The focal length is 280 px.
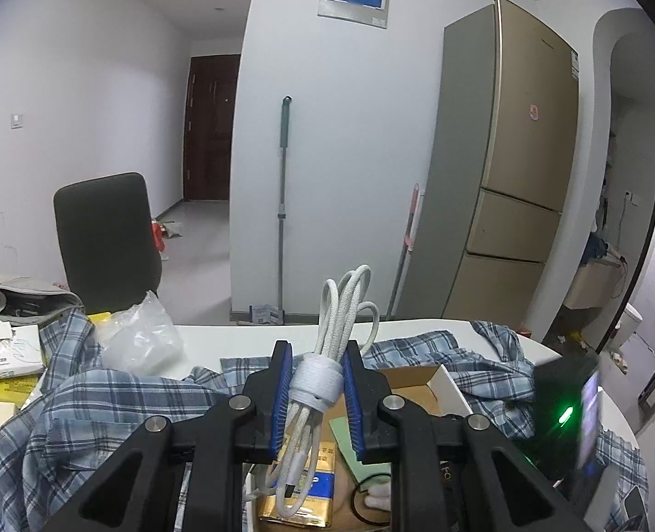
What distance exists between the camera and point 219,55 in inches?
112.30

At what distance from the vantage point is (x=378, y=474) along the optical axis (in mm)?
215

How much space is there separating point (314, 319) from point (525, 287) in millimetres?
1153

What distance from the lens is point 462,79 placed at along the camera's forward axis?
0.911 metres

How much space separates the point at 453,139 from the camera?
1.053 meters

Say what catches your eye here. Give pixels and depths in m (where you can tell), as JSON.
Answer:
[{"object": "plastic bag", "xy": [142, 333], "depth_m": 0.290}, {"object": "black chair", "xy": [105, 241], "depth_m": 0.709}, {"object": "coiled white cable", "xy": [323, 378]}, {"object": "white round table", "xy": [224, 338], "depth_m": 0.395}, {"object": "cardboard box", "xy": [448, 384], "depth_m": 0.309}]

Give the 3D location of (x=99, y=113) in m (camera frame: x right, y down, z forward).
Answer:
(-1.764, -1.235, 1.412)

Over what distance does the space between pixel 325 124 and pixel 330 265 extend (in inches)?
27.90

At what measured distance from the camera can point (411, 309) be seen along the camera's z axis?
4.771ft

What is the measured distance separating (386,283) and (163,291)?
1.492 meters

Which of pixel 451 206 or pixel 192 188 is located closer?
pixel 451 206

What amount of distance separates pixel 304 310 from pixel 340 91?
1164mm

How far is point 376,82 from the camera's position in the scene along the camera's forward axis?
1.096 meters

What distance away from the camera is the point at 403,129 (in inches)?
47.59

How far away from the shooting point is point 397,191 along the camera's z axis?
1.343 metres

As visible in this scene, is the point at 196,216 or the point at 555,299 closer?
the point at 555,299

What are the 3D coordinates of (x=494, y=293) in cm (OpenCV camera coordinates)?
(73.0, 11.3, 106.8)

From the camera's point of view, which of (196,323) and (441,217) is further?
(196,323)
